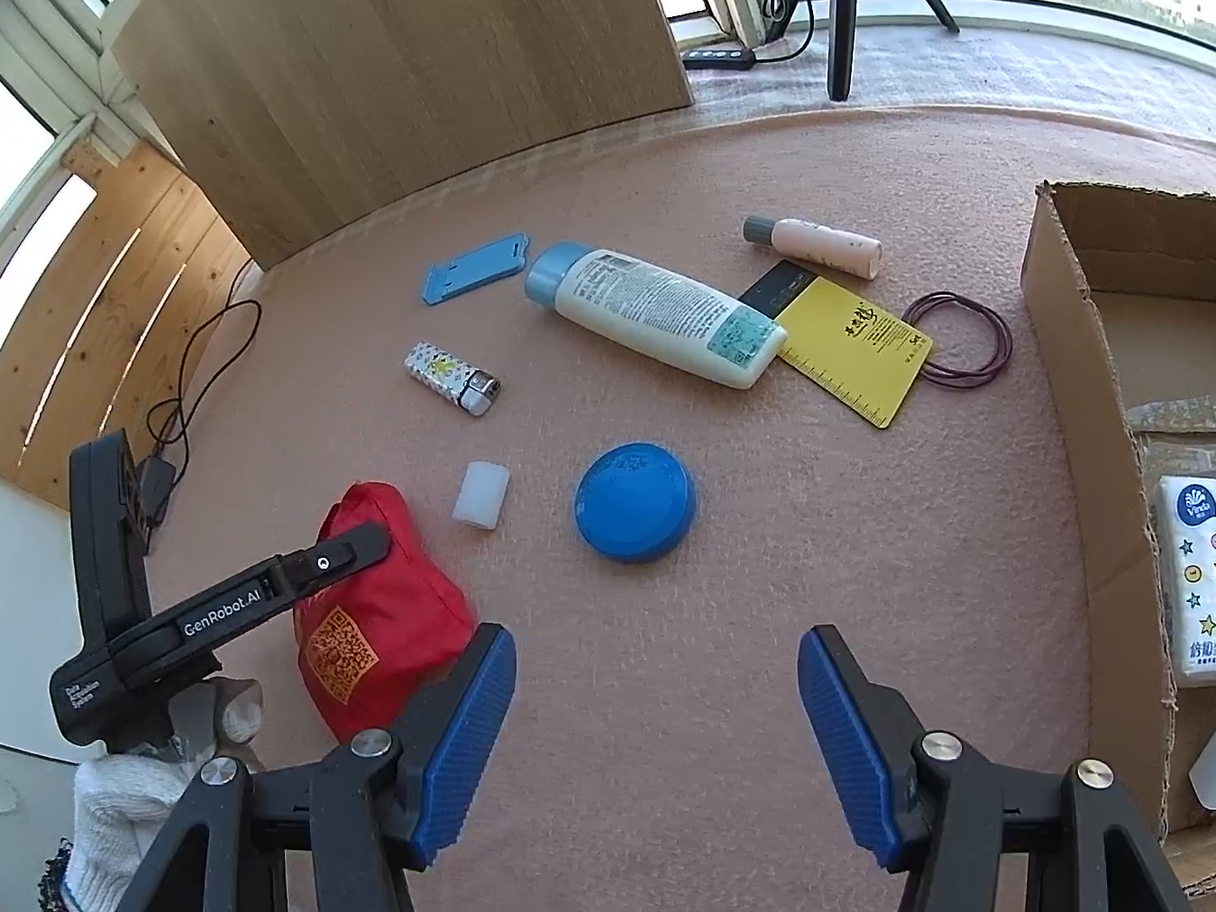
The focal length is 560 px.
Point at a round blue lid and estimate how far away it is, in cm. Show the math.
Position in the image: (634, 509)
Endpoints: (609, 556), (663, 448)
Apparent size = √((663 - 609)² + (556 - 448)²) = 121 px
True size ≈ 4.9 cm
Distance from the camera = focal length · true size / apparent size = 560 · 4.9 / 121 = 22.7 cm
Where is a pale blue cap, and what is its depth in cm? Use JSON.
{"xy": [544, 278], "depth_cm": 27.5}
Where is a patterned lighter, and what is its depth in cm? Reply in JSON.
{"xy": [434, 367], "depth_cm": 30.4}
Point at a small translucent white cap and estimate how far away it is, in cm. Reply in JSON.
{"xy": [483, 488], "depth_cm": 26.1}
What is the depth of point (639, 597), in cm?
22.1
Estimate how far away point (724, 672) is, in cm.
19.8
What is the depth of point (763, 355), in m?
0.227
